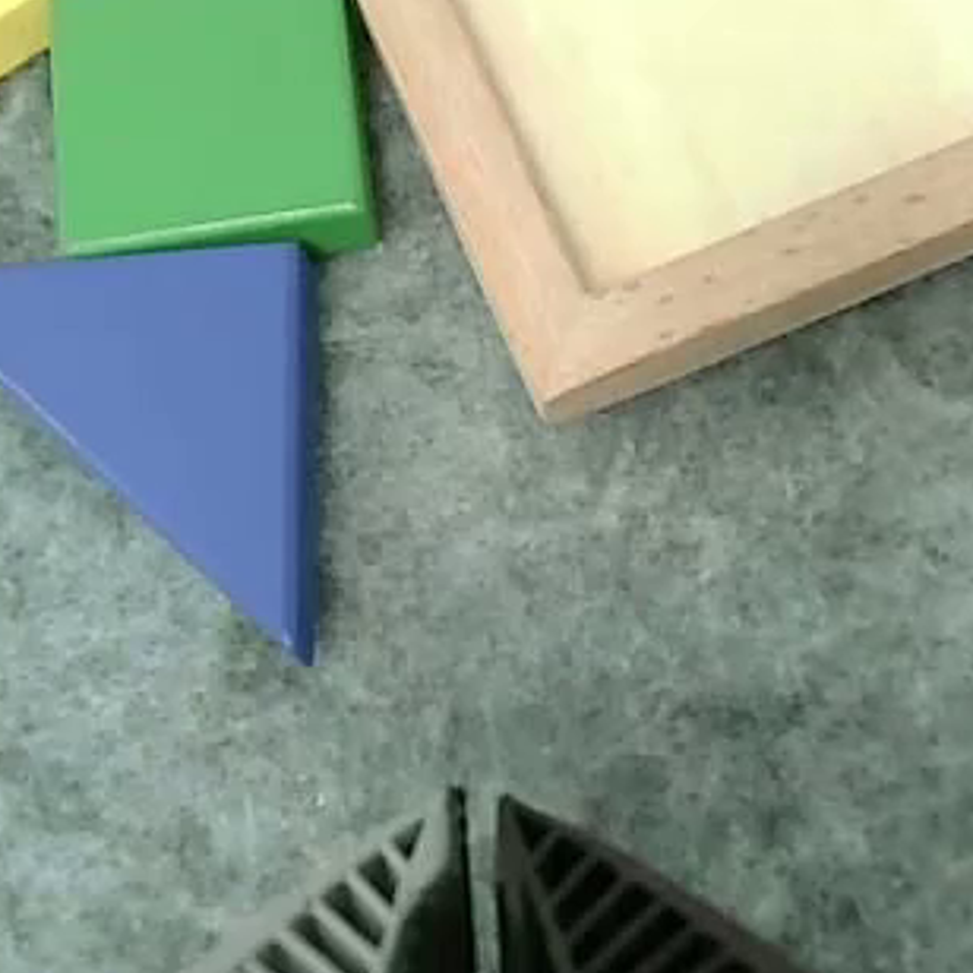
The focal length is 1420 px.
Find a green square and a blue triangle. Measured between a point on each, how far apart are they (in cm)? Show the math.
Green square: at (203, 86), depth: about 15.4 cm
Blue triangle: at (169, 364), depth: about 14.7 cm
Offset across the image: about 3.1 cm
Depth offset = 15.4 - 14.7 = 0.7 cm
Total distance = sqrt(offset across the image^2 + depth offset^2) = sqrt(3.1^2 + 0.7^2) = 3.2 cm
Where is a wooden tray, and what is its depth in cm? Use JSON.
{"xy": [715, 112], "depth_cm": 15.8}
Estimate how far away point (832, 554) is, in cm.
14.8
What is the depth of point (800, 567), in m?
0.15
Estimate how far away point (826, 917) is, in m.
0.14
